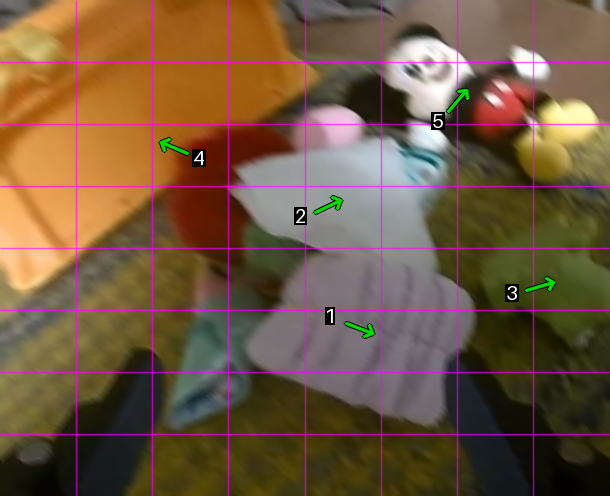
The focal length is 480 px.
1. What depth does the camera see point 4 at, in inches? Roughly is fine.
About 13in
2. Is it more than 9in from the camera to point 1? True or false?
False
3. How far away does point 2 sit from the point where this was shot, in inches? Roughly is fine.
About 8in
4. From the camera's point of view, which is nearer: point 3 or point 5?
Point 3
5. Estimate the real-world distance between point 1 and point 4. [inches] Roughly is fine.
About 9in
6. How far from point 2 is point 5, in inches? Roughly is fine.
About 5in
